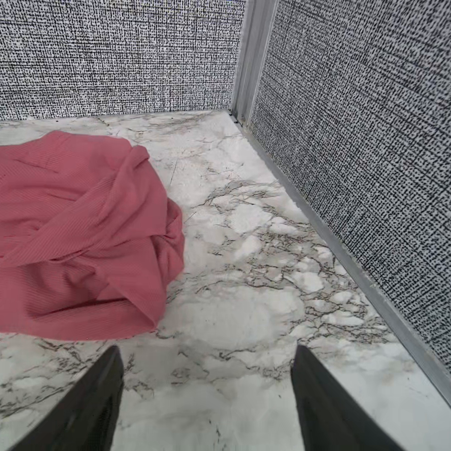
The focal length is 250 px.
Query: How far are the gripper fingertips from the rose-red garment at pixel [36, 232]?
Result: 143 mm
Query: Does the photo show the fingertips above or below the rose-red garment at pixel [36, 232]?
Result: below
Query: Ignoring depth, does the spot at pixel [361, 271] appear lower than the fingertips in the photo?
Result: no
